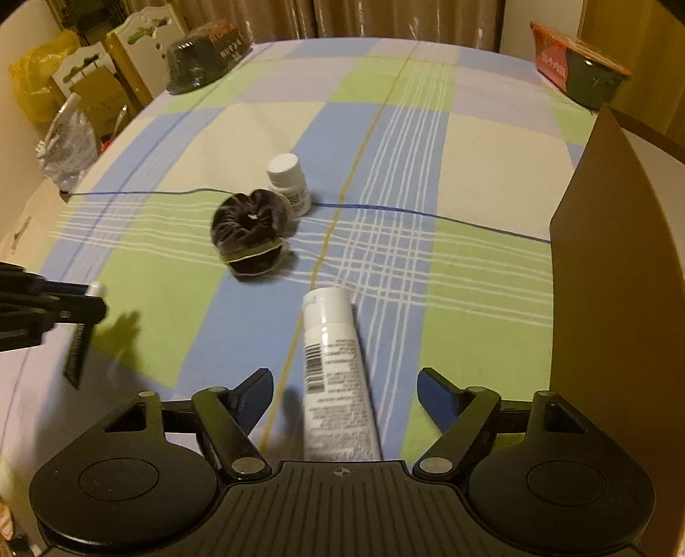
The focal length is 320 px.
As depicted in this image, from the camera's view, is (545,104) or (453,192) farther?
(545,104)

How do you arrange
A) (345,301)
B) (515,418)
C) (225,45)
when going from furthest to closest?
(225,45), (345,301), (515,418)

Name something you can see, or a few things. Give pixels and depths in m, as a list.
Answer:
- white squeeze tube (334,364): 0.160 m
- cardboard box (617,300): 0.104 m
- small white-capped bottle (289,182): 0.221 m
- dark velvet scrunchie (251,233): 0.200 m

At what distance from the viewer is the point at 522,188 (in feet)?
0.793

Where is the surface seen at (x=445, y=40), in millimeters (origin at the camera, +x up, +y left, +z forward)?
(1111, -450, 1008)

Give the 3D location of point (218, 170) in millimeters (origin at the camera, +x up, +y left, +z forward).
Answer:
(128, 126, 293)

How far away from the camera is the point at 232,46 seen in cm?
43.3

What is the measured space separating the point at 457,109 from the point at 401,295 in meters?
0.257

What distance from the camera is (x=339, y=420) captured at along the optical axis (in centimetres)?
15.2

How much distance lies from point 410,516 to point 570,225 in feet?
0.698

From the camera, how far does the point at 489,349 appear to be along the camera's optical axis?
17.9cm

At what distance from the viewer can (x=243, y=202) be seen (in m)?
0.214

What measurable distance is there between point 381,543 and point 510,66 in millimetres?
611

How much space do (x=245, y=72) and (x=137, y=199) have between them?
1.012ft

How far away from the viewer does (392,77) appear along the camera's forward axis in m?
0.360

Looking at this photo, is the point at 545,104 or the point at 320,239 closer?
the point at 320,239

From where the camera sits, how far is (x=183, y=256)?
242 mm

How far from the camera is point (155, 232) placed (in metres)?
0.263
